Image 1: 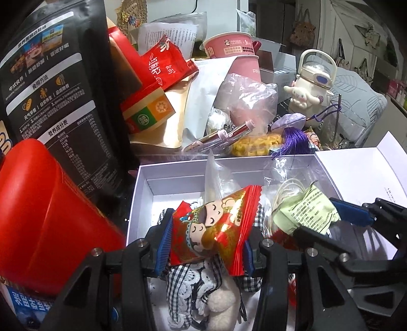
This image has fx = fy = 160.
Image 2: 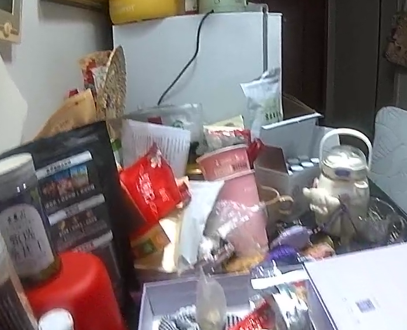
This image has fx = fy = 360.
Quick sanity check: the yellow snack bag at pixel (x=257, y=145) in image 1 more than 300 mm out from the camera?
Nope
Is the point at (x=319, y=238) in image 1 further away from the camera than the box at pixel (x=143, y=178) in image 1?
Nope
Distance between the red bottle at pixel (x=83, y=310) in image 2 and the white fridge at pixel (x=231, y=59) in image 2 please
Best guess: 904 mm.
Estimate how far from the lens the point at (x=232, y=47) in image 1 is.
177 mm or so.
